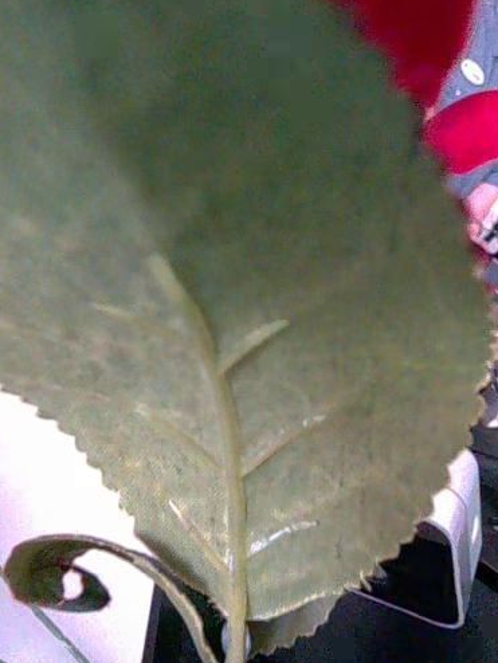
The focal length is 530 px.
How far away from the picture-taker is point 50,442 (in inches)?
21.68

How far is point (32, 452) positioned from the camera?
53.0cm

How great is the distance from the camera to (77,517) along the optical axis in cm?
50.9

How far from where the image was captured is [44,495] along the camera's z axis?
0.506m

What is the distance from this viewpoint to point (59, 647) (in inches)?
16.62

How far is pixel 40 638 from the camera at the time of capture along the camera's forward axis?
1.372 ft

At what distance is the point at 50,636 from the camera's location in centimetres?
42.4

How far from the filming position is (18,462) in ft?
1.681
